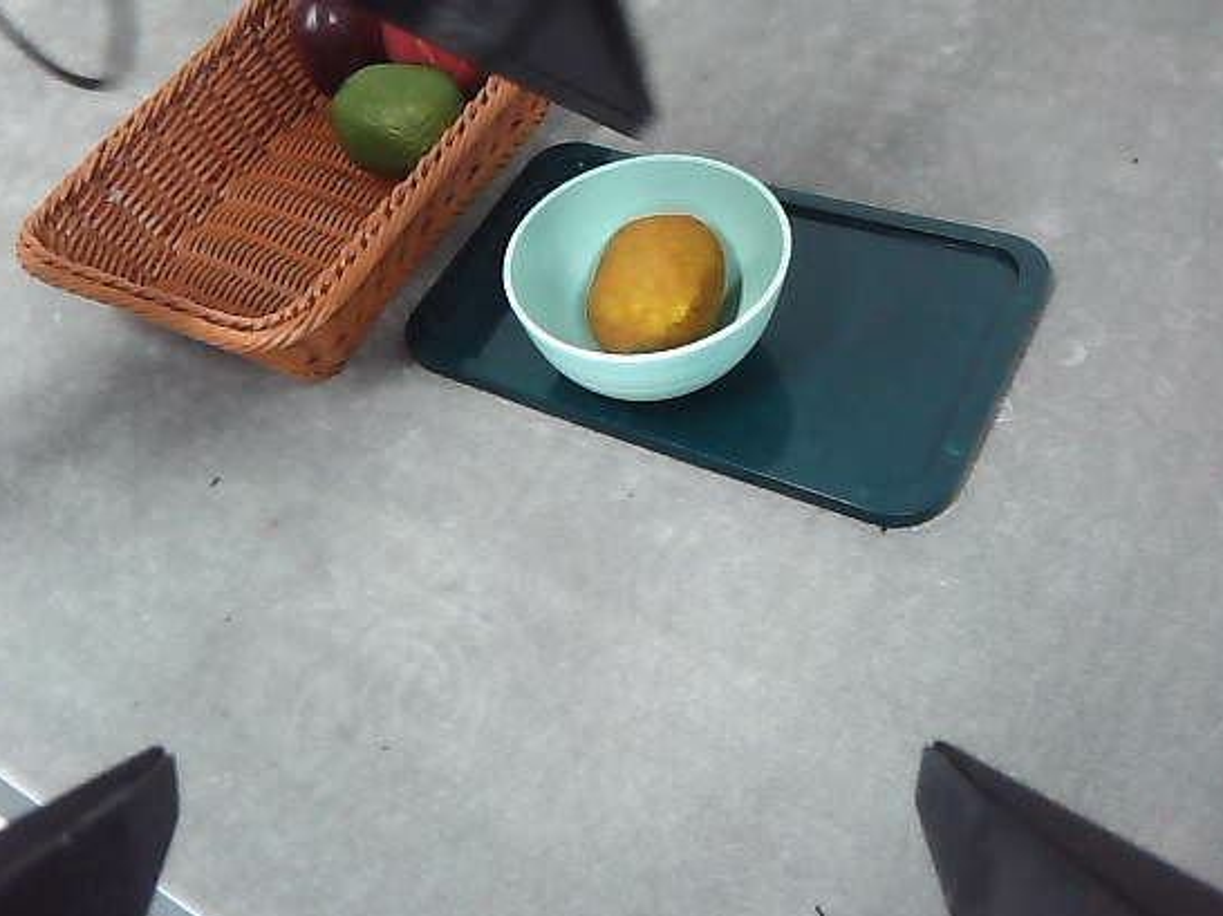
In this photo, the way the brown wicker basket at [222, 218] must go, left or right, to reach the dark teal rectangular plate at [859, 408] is right.
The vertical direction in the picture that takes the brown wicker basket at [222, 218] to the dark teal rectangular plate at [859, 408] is down.
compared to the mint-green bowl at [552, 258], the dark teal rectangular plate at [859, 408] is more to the right in this shot.
